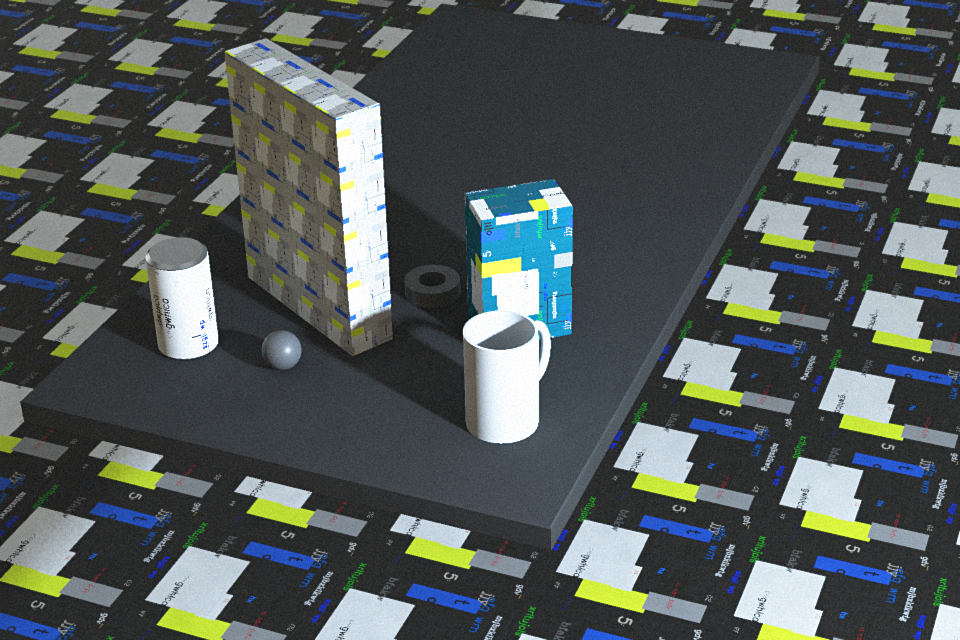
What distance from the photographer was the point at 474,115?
2.41 metres

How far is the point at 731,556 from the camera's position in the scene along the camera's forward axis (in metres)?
2.76

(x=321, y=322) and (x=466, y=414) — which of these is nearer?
(x=466, y=414)

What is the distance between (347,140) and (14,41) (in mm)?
2978

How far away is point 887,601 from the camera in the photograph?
266.8 centimetres

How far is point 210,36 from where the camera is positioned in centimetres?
451.1

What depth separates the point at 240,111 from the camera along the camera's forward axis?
6.305 ft

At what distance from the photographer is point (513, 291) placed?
6.203 ft

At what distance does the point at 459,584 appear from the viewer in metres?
2.72

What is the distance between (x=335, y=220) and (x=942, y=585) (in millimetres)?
1324

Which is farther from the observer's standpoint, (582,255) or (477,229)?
(582,255)

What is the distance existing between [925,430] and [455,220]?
4.010 feet

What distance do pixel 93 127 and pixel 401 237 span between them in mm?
2141

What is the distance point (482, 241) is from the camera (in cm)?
184.6

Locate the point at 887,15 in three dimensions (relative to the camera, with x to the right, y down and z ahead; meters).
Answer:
(1.056, -0.789, 4.538)

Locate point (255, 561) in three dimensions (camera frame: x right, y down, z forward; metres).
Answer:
(-0.356, 0.383, 2.776)

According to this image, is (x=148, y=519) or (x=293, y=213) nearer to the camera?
(x=293, y=213)
